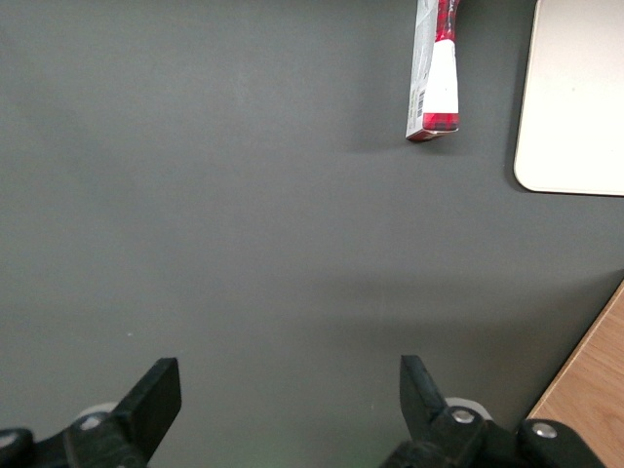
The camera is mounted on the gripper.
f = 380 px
**Locate the red cookie box with one point.**
[435, 73]

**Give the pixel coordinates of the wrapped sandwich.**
not visible

